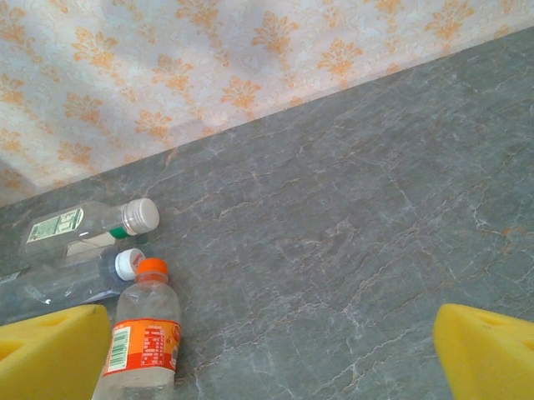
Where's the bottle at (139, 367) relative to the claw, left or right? left
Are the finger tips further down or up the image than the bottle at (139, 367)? up
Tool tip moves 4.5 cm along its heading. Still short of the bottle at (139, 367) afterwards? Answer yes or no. yes
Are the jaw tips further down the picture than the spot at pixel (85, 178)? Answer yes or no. yes
